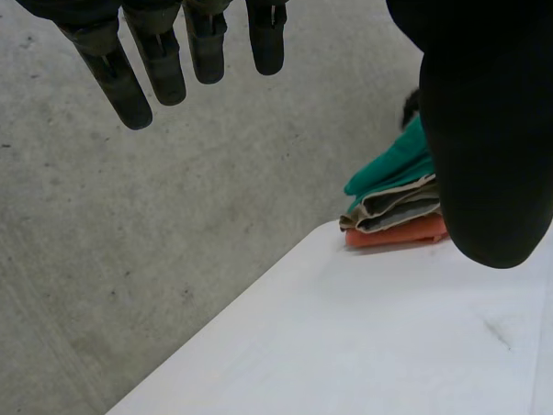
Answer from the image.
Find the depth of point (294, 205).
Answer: 0.942 m.
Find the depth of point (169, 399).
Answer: 0.508 m.
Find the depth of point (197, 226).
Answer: 0.729 m.
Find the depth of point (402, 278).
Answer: 0.527 m.
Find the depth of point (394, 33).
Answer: 1.581 m.
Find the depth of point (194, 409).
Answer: 0.458 m.
